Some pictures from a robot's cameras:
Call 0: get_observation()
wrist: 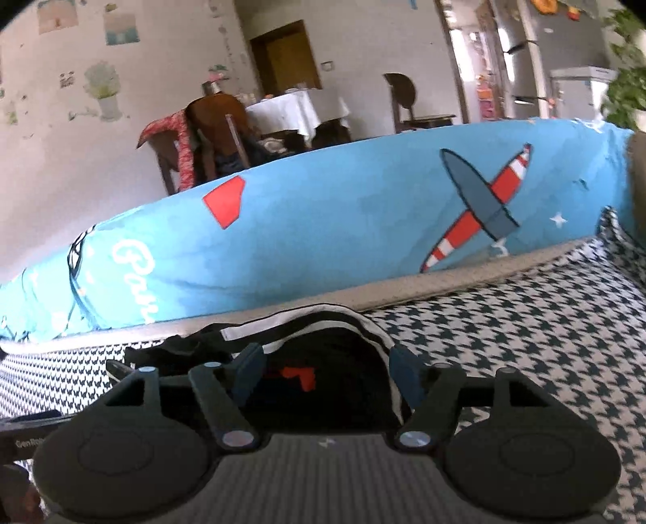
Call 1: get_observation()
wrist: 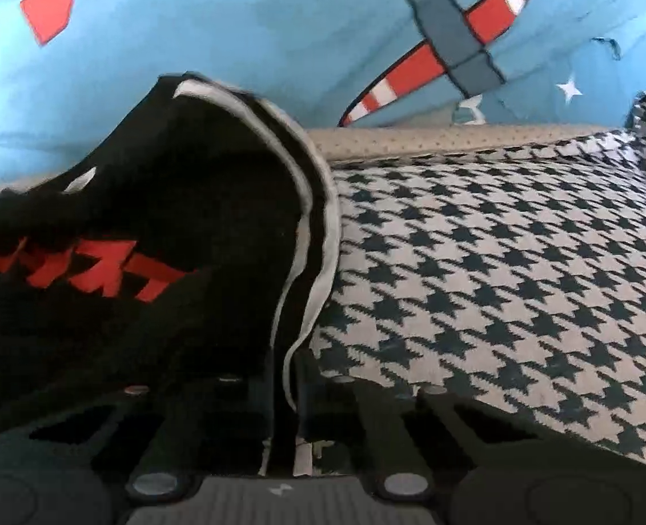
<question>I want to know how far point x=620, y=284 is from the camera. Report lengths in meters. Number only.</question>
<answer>0.19</answer>
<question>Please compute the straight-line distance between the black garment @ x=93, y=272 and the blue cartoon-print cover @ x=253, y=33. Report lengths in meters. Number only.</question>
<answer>0.19</answer>
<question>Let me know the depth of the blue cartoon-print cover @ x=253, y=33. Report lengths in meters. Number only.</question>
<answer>0.27</answer>
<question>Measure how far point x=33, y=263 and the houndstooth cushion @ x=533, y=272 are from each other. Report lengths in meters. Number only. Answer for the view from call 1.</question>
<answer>0.28</answer>
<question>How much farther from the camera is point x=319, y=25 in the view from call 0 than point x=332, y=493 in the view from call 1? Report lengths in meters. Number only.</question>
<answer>2.85</answer>
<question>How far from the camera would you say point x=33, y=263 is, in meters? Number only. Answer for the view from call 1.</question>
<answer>0.20</answer>
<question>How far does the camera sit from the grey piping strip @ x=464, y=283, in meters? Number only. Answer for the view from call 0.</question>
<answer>0.31</answer>
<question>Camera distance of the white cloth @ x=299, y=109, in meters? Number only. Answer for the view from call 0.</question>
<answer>1.58</answer>
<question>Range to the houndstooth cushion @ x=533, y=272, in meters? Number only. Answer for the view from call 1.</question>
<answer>0.20</answer>
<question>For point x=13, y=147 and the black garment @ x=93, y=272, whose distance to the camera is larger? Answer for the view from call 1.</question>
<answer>point x=13, y=147</answer>
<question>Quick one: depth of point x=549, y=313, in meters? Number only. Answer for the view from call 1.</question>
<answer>0.18</answer>
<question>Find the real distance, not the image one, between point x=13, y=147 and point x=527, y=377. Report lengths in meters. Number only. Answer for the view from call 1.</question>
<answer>0.39</answer>
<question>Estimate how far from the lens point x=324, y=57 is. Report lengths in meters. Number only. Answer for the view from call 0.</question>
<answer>3.19</answer>
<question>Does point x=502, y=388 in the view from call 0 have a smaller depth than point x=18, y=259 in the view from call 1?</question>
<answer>yes</answer>
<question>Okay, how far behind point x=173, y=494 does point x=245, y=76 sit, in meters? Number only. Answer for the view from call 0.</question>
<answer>2.53</answer>
